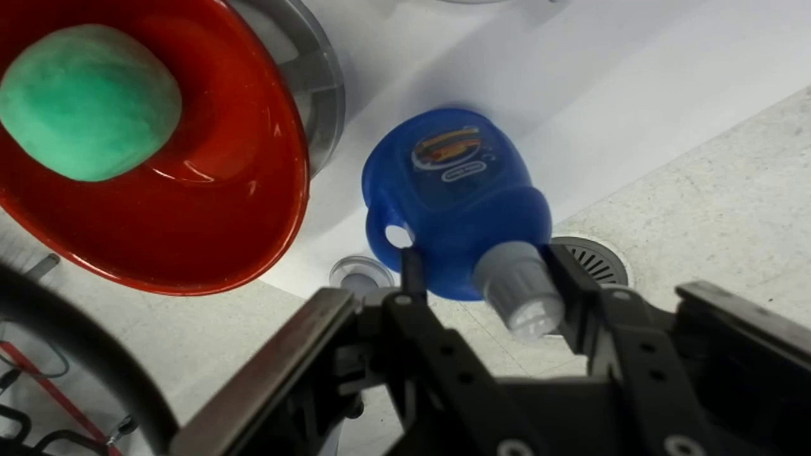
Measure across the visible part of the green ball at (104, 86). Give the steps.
True span ≈ 6.7 cm
Opposite edges: (33, 158), (144, 46)
Apparent span = √((144 − 33)² + (158 − 46)²) = 158 px
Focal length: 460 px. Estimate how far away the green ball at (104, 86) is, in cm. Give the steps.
Distance = focal length × true span ÷ apparent span = 460 × 6.7 ÷ 158 = 19.5 cm
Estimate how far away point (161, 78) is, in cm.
21.3
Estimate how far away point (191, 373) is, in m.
1.104
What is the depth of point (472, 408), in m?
0.077
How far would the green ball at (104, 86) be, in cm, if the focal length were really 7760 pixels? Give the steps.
Distance = focal length × true span ÷ apparent span = 7760 × 6.7 ÷ 158 = 329.1 cm
